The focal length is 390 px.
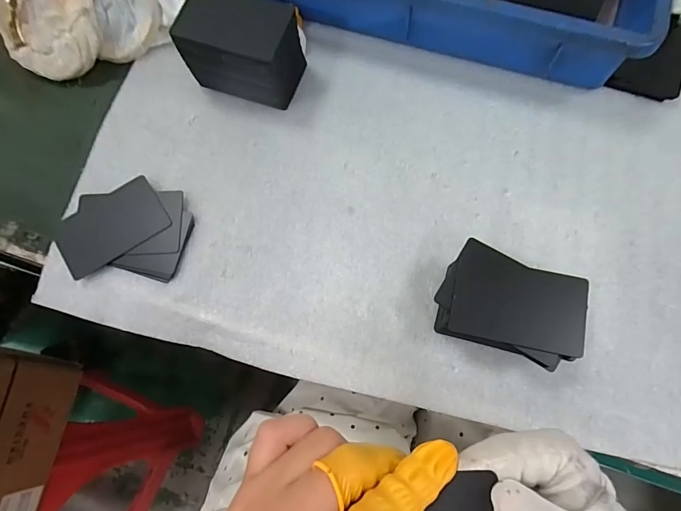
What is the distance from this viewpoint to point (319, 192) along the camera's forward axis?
332mm

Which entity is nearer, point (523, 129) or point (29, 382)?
point (523, 129)

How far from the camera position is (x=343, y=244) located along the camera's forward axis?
1.030 ft

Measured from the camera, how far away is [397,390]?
0.27m

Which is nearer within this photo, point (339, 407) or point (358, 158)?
point (358, 158)

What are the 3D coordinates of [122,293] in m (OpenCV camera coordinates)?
(-0.169, 0.031, 0.311)

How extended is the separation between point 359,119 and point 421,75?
0.07 meters

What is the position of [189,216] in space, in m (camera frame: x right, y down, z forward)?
(-0.121, -0.030, 0.326)

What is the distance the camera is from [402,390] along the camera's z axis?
0.27 metres

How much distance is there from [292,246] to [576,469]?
9.32 inches

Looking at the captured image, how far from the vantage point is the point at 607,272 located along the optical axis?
0.29 m

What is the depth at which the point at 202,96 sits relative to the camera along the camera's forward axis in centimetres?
36.6

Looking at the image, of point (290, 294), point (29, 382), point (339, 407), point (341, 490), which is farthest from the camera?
point (29, 382)

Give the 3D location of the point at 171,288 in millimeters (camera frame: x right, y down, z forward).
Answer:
(-131, 27, 311)

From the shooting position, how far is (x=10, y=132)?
359 millimetres

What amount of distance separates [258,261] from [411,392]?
15.3 cm

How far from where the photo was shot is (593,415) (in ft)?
0.85

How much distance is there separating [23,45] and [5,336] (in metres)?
0.98

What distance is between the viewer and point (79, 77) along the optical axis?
1.239 feet

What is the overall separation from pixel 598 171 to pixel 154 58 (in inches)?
15.73

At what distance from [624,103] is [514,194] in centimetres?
13.3

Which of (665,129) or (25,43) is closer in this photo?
(665,129)

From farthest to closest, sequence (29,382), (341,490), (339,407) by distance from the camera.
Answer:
(29,382) > (339,407) > (341,490)
